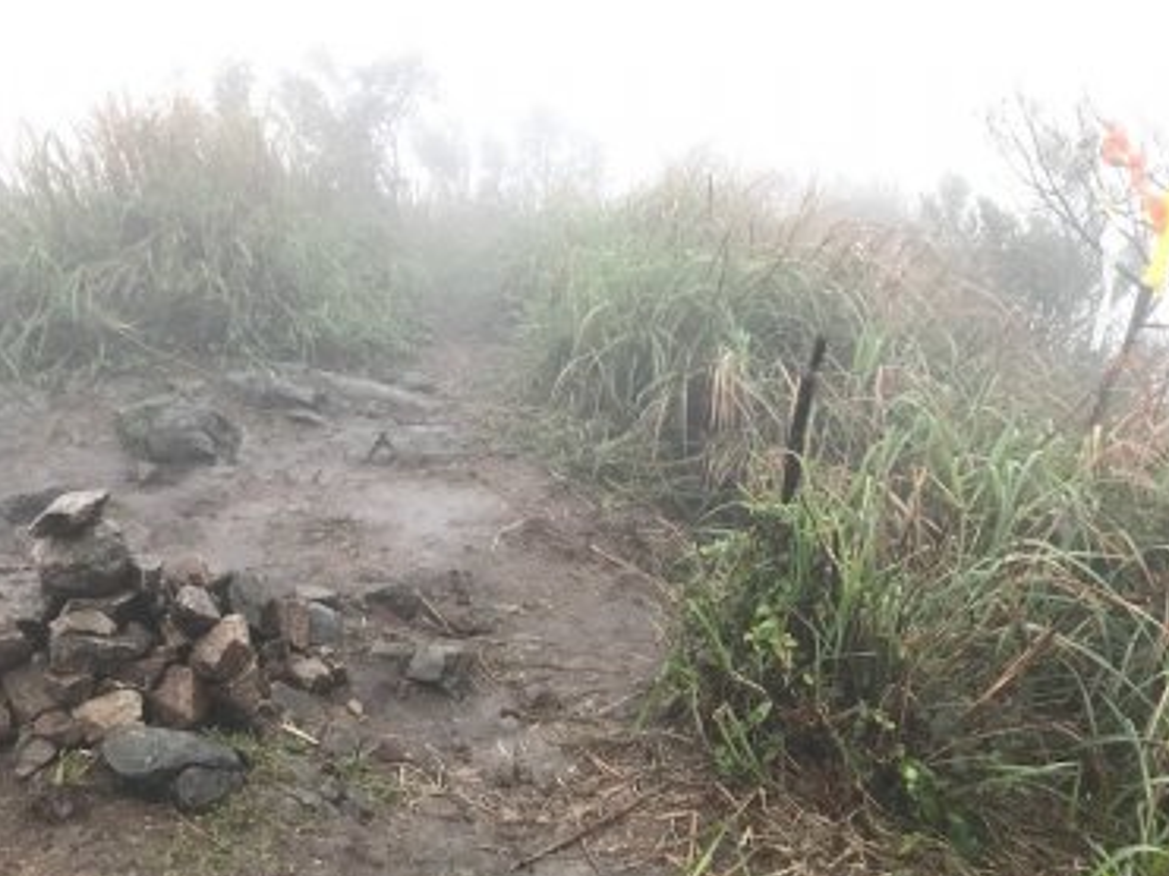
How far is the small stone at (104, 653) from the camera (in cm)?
227.9
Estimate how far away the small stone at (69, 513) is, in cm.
249.4
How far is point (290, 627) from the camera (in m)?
2.703
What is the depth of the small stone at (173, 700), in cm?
228.1
